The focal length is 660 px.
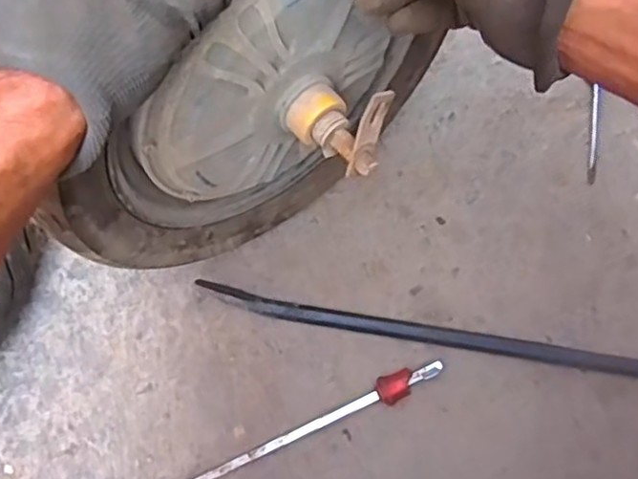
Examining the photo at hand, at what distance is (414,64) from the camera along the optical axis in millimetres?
542

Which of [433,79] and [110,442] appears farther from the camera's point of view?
[433,79]

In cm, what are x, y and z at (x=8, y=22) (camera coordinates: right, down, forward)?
(-12.0, -8.4, 25.2)

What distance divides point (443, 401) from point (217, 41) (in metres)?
0.367

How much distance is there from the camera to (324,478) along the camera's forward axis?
1.845 ft

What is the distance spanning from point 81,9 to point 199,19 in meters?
0.054

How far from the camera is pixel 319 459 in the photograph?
22.26 inches

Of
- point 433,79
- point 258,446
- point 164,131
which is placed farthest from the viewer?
point 433,79

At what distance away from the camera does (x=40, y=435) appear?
0.565 meters

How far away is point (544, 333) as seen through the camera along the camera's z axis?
593 millimetres

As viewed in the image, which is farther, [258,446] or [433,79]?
[433,79]

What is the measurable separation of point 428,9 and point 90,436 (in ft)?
1.438

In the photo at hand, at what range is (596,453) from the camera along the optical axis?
575 millimetres

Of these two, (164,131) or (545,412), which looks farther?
(545,412)

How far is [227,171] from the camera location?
0.447 meters

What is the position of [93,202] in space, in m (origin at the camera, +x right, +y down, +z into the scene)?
(-0.132, -0.022, 0.385)

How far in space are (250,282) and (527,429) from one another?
0.270 metres

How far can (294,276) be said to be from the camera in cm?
59.7

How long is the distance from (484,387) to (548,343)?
7.0cm

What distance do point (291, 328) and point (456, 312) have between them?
147 mm

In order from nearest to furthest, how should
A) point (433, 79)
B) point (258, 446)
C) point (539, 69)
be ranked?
point (539, 69) < point (258, 446) < point (433, 79)

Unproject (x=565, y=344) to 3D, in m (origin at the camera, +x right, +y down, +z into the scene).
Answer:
(0.218, 0.092, 0.592)

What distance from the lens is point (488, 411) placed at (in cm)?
57.5
